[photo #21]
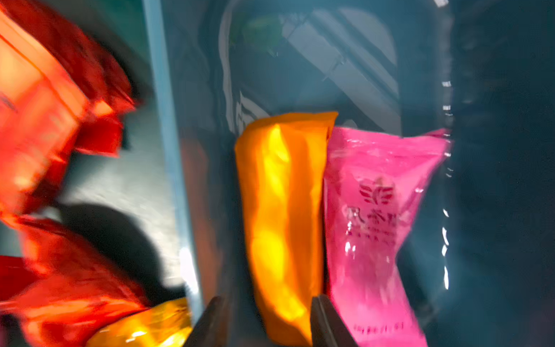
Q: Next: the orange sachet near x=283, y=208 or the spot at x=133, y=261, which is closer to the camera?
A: the orange sachet near x=283, y=208
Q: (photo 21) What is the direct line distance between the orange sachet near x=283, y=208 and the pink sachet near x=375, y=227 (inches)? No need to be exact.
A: 2 inches
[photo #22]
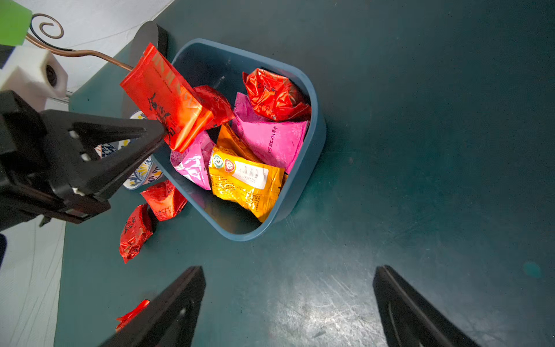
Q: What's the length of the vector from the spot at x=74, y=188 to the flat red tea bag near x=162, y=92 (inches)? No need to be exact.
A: 4 inches
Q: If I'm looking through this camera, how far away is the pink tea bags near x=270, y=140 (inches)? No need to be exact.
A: 8 inches
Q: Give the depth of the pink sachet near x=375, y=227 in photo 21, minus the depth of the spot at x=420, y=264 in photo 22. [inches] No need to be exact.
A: -2 inches
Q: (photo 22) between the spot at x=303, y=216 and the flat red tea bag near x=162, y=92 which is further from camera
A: the spot at x=303, y=216
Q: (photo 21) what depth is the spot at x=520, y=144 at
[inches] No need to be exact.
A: 5 inches
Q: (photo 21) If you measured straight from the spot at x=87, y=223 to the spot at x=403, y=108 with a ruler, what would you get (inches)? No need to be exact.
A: 9 inches
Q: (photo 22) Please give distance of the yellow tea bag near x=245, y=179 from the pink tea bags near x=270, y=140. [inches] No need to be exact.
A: 2 inches
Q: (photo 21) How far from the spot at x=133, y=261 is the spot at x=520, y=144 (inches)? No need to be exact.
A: 9 inches
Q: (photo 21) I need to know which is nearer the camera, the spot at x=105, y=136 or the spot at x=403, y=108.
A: the spot at x=105, y=136
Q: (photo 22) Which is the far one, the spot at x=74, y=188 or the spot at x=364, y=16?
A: the spot at x=364, y=16
